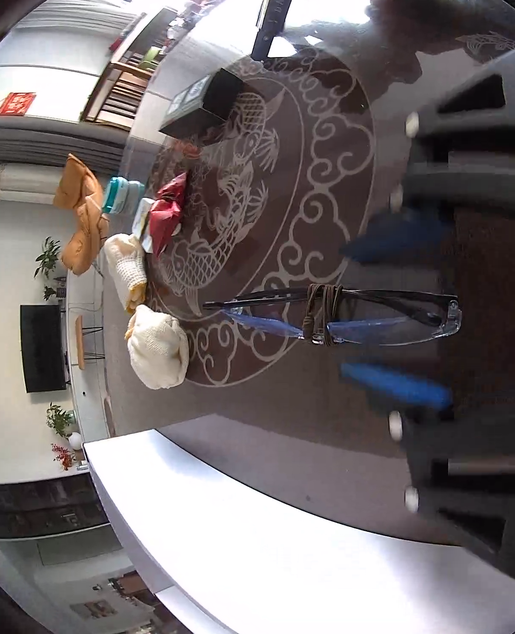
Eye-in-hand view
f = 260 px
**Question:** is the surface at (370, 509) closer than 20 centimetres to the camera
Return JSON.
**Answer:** {"estimate": true}

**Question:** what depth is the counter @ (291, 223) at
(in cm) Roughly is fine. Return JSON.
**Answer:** {"estimate_cm": 16}

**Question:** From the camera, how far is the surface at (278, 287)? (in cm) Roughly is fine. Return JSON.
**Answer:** {"estimate_cm": 16}

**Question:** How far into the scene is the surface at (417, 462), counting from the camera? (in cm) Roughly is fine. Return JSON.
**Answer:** {"estimate_cm": 6}

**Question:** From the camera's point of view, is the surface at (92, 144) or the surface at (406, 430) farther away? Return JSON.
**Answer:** {"estimate": "surface at (92, 144)"}

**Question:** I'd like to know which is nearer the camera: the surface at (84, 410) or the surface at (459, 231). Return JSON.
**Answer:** {"estimate": "surface at (459, 231)"}

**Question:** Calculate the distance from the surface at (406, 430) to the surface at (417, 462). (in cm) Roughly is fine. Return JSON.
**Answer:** {"estimate_cm": 1}

